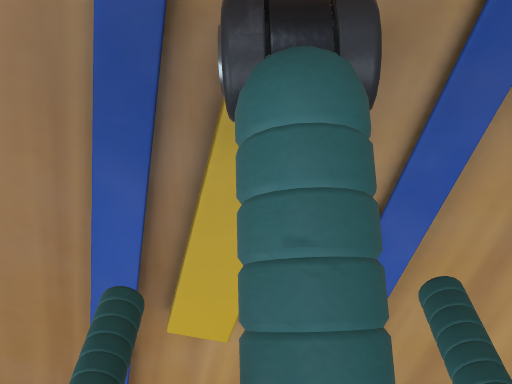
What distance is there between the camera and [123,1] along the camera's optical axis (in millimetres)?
180

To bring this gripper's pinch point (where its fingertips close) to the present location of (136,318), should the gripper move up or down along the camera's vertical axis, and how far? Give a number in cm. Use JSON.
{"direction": "down", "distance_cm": 3.0}

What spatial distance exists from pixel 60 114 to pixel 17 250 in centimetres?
10.0

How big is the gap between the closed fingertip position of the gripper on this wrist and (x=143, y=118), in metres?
0.106

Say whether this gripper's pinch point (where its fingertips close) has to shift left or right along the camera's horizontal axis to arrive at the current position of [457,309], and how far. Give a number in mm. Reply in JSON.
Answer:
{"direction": "right", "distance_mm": 50}

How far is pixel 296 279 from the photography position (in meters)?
0.038

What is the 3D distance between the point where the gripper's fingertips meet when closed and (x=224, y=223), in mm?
104

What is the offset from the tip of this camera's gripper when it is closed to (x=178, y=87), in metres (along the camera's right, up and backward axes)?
(-0.042, 0.056, -0.077)

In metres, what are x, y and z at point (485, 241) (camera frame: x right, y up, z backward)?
(0.130, -0.028, -0.261)

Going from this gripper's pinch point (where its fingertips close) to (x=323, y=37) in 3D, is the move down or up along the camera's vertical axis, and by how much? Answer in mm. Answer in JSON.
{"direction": "up", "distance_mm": 23}

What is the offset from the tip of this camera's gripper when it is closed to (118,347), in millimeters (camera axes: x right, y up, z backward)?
(-45, -35, 4)

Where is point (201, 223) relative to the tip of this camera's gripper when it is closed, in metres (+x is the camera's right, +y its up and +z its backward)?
(-0.034, -0.007, -0.101)

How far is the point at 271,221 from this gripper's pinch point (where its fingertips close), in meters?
0.091

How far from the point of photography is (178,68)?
20.3 centimetres

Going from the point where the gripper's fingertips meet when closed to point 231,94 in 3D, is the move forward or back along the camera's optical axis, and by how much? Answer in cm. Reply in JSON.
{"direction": "back", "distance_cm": 8.4}

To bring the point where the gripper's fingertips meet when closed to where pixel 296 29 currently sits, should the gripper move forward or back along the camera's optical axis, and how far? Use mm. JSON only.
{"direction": "back", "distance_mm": 86}

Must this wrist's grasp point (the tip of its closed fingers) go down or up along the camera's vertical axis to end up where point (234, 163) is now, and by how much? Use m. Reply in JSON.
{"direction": "up", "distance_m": 0.021}

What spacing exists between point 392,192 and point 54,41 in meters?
0.172

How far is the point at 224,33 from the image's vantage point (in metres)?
0.045

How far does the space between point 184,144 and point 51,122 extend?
6.3 cm
